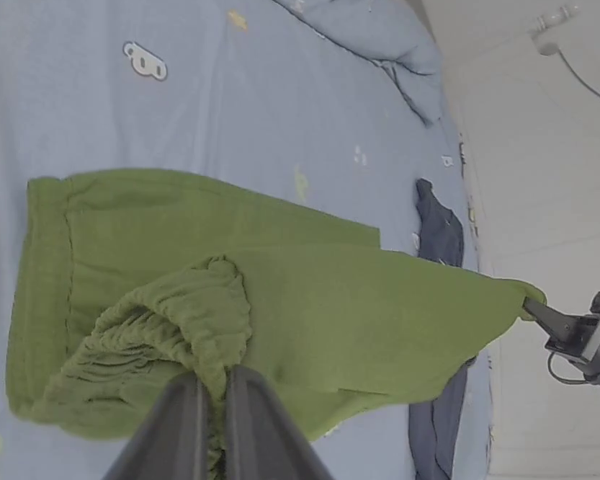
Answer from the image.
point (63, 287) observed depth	214 mm
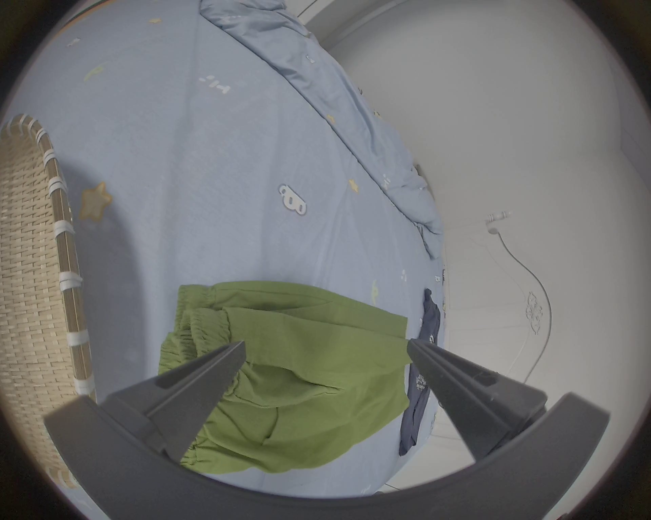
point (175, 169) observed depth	133 mm
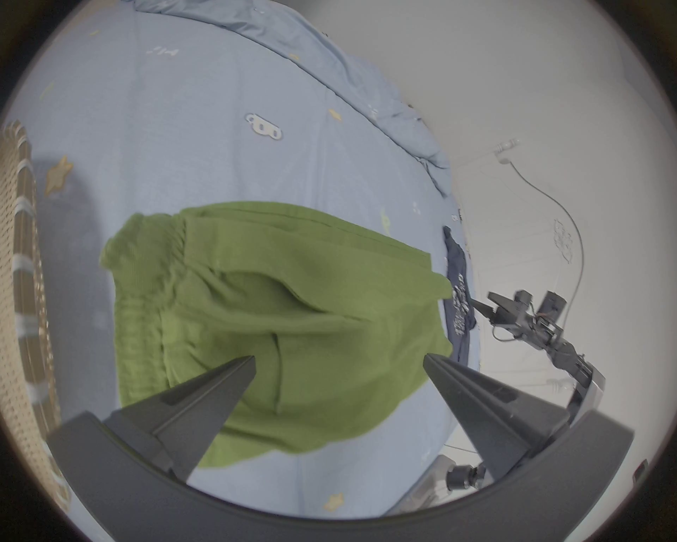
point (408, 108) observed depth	504 mm
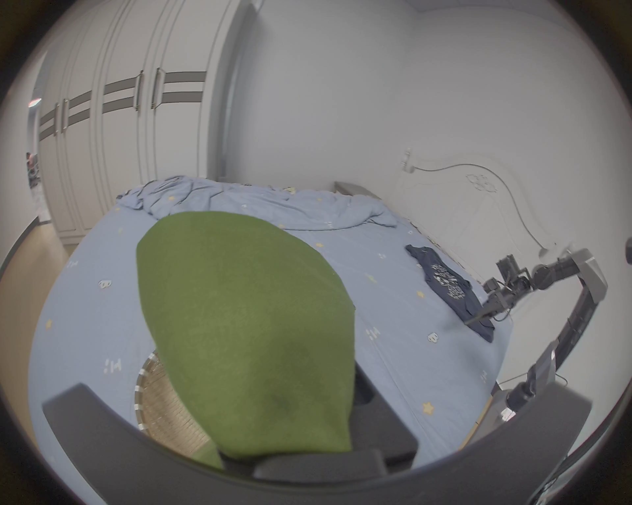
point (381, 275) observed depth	638 mm
